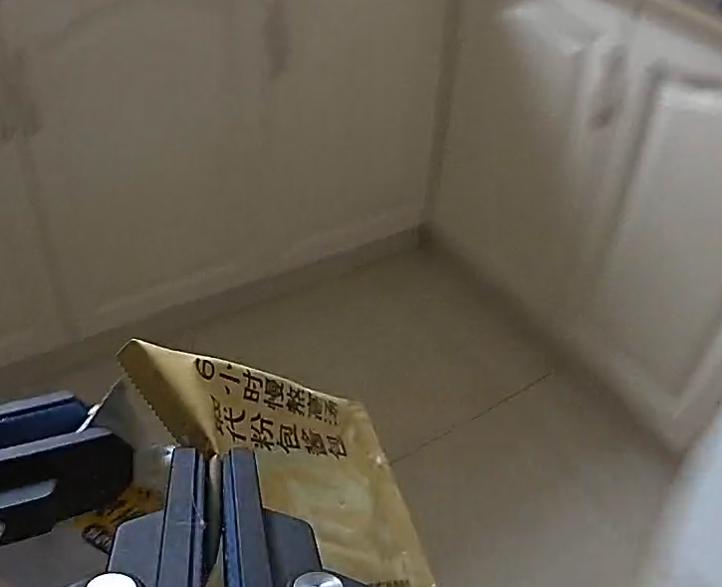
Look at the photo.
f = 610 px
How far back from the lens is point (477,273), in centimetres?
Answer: 138.7 centimetres.
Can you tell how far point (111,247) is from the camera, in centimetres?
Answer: 98.5 centimetres.
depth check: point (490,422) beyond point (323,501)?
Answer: Yep.
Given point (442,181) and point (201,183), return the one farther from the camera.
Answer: Point (442,181).
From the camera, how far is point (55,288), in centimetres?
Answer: 96.1 centimetres.
